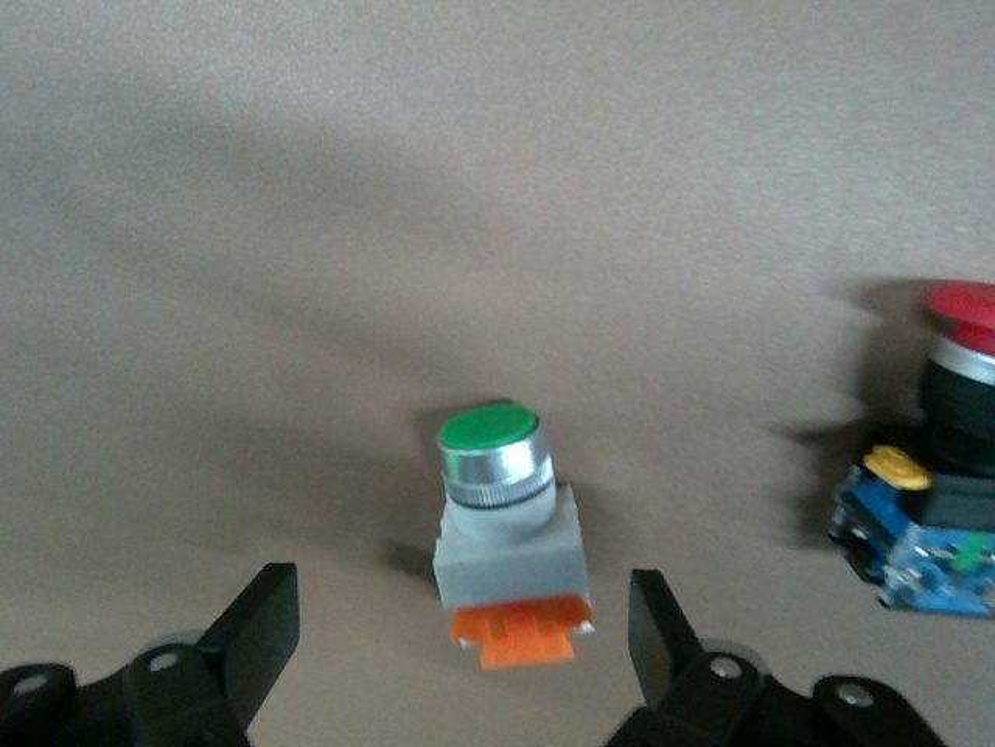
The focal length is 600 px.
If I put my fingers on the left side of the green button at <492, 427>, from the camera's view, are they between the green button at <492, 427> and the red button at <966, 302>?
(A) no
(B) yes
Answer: A
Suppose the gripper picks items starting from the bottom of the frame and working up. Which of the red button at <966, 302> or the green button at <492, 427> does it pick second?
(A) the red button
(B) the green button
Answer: A
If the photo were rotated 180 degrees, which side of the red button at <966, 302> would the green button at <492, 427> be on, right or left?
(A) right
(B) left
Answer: A
